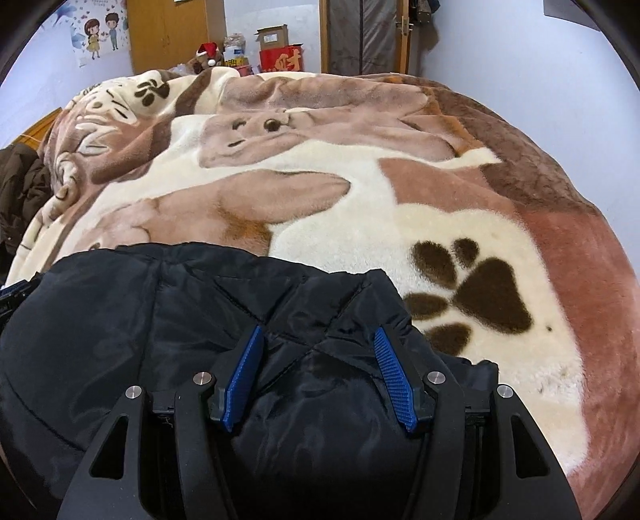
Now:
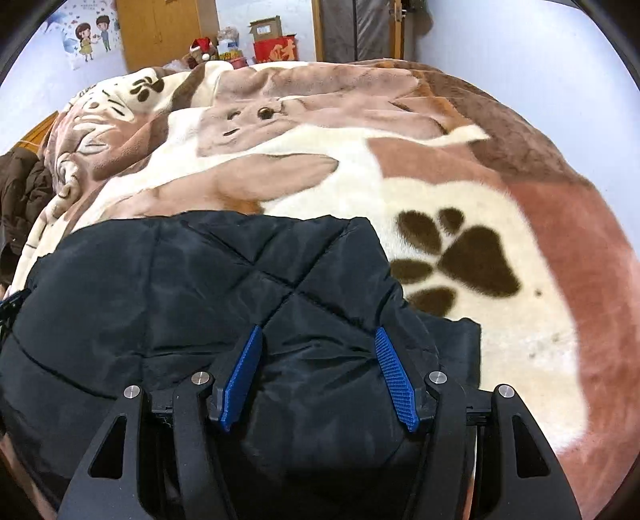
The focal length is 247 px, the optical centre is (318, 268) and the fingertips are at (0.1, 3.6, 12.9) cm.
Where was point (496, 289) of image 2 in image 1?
[509, 325]
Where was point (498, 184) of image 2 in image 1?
[511, 213]
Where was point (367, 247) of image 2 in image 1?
[381, 294]
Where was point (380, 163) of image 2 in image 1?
[393, 186]
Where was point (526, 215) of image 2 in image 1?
[538, 246]
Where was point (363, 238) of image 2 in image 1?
[379, 289]
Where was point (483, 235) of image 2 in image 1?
[496, 268]
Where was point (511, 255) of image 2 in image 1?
[524, 289]
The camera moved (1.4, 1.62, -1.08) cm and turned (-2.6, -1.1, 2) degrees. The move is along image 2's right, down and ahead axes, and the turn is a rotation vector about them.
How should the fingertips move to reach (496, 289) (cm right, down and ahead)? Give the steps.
In image 1: (509, 325)
Lens distortion: too large to triangulate
Estimated depth ≈ 15.5 cm
Right of the camera ≈ 13.8 cm
Down from the camera ≈ 1.6 cm
Offset = (right, down, depth) − fingertips = (13.8, 1.6, 15.5) − (0.1, 3.6, 12.9) = (13.7, -2.0, 2.6) cm
Is that point where the fingertips would close? no
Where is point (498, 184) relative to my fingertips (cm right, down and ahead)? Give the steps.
In image 1: (511, 213)
Lens distortion: too large to triangulate
Estimated depth ≈ 20.6 cm
Right of the camera ≈ 19.7 cm
Down from the camera ≈ -9.2 cm
Offset = (right, down, depth) − fingertips = (19.7, -9.2, 20.6) − (0.1, 3.6, 12.9) = (19.6, -12.8, 7.7) cm
Is that point where the fingertips would close? no
